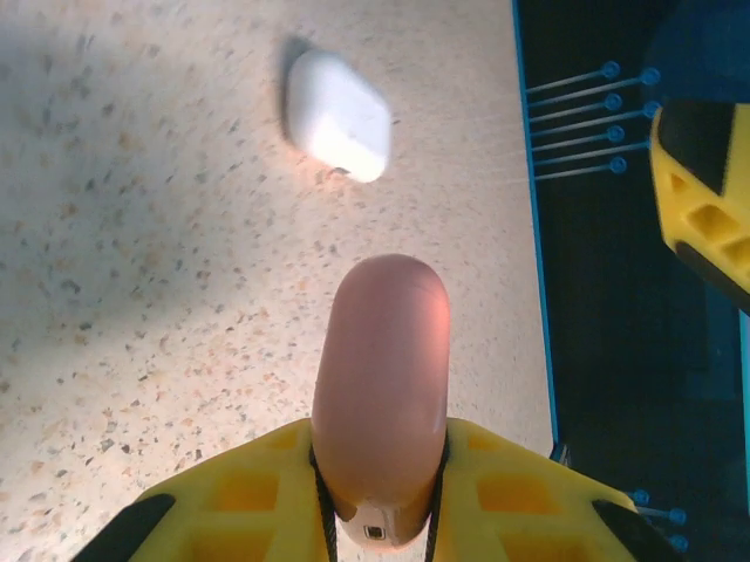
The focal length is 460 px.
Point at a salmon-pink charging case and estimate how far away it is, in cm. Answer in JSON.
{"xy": [381, 398], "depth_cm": 6.3}
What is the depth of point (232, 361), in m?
0.155
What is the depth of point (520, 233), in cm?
48.6
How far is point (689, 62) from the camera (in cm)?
48.9
